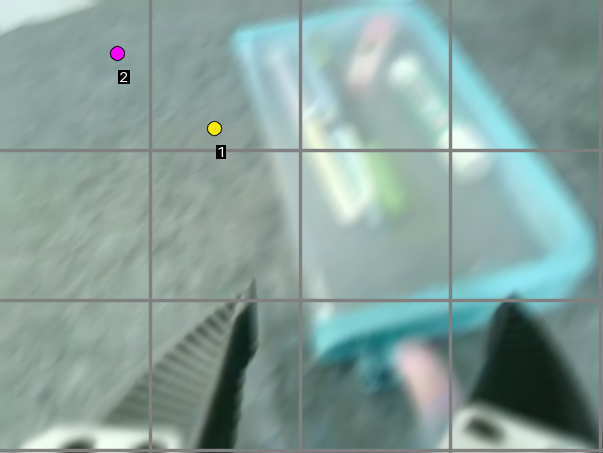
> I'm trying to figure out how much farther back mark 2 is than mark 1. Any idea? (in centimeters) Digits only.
5.2
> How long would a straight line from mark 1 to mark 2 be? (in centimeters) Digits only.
11.4
